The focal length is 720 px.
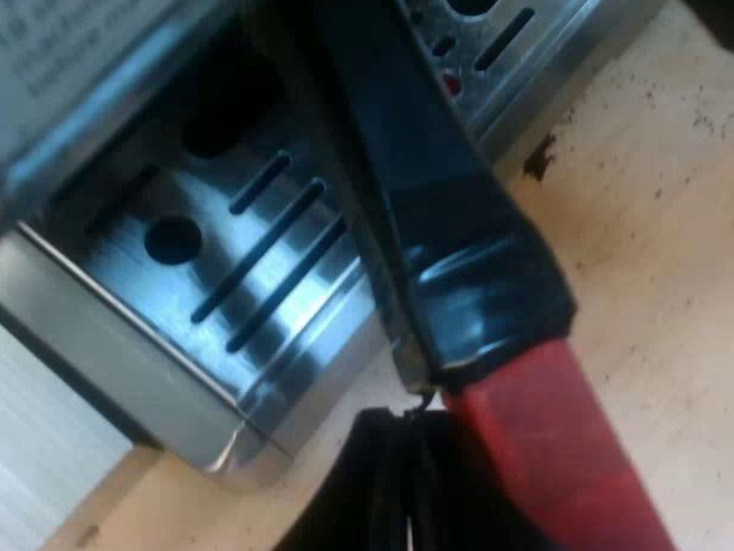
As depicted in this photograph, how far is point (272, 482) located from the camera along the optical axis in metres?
0.28

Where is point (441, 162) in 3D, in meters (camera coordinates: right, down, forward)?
(0.011, -0.017, 0.111)

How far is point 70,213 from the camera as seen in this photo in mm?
249

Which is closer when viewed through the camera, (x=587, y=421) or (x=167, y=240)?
(x=587, y=421)

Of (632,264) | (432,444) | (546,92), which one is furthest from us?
(632,264)

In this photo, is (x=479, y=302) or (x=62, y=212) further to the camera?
(x=62, y=212)

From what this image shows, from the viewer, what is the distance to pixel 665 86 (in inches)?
14.01

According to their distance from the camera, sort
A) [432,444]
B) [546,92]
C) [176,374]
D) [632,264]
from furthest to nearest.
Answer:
[632,264], [546,92], [176,374], [432,444]

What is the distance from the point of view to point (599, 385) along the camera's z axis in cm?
31.3

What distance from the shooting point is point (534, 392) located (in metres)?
0.10

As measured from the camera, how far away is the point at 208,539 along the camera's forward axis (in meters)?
0.28

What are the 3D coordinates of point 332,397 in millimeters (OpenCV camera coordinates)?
(-13, 45, 270)

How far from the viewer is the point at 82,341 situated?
0.24m

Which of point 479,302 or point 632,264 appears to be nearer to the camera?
point 479,302

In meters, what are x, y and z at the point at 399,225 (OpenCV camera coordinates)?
(0.005, -0.007, 0.108)

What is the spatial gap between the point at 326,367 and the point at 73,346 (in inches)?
3.24

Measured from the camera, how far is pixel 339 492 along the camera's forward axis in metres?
0.09

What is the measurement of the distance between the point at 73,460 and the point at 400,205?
0.17m

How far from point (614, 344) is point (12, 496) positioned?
0.789 ft

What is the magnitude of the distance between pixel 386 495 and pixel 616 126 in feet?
0.99

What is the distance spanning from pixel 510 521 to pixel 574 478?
2.3cm

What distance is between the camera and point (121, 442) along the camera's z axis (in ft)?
0.78
